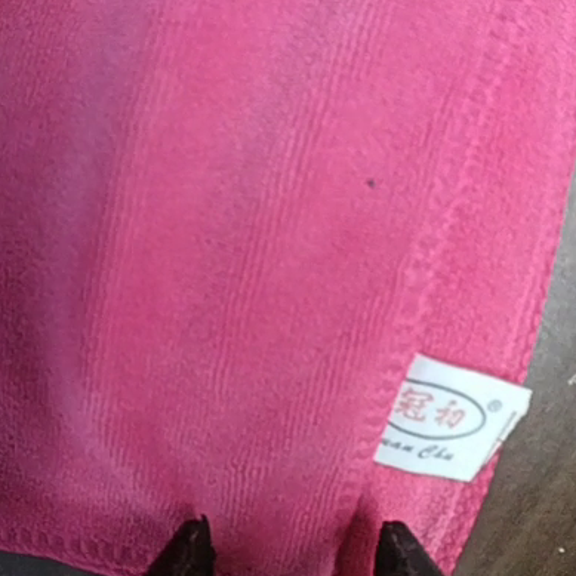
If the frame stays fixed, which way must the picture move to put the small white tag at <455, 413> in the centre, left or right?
Left
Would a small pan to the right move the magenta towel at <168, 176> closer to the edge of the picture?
Yes
